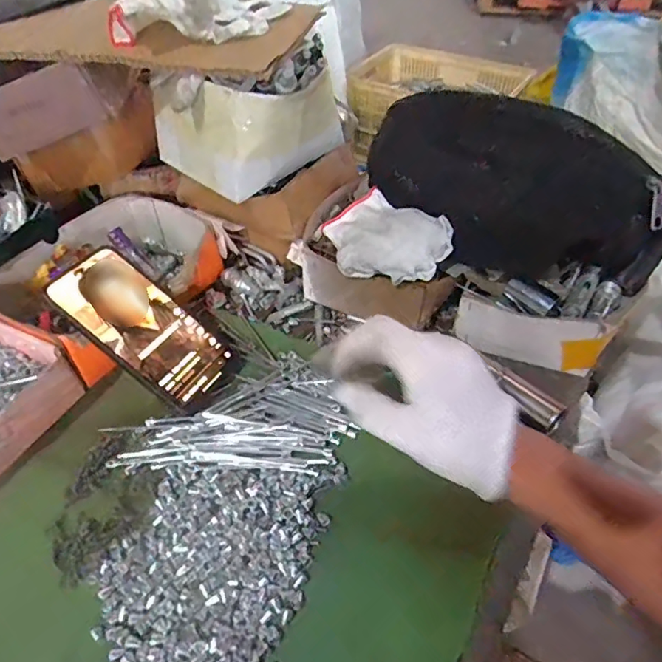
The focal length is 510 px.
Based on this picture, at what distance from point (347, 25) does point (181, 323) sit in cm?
137.3

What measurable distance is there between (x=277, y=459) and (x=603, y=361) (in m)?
0.653

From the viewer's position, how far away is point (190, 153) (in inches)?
18.78

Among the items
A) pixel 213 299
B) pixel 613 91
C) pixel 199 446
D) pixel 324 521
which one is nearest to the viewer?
pixel 324 521

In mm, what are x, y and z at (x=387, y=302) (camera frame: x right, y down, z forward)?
(60, -30, 548)

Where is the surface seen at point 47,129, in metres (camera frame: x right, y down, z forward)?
(-0.267, -0.190, 0.486)

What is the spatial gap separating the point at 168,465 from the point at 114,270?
177 mm

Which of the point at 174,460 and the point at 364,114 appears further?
the point at 364,114

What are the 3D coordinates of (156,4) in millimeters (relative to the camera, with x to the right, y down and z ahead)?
(-136, -253, 399)

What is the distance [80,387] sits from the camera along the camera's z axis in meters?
0.443

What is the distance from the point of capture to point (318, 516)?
369mm

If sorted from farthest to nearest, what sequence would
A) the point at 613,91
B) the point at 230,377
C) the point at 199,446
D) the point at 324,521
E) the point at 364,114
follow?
the point at 364,114 > the point at 613,91 > the point at 230,377 > the point at 199,446 > the point at 324,521

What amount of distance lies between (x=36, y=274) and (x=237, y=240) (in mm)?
196

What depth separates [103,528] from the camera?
1.203ft

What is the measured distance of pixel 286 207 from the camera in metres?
0.492

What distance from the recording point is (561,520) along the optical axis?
301 millimetres

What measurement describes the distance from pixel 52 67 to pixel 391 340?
0.382 metres

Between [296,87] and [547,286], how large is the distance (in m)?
0.266

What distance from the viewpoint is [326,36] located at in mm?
1276

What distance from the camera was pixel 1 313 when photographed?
457mm

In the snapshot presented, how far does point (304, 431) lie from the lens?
0.414 metres

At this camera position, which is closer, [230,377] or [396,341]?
[396,341]

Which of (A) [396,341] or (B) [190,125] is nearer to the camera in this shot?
(A) [396,341]
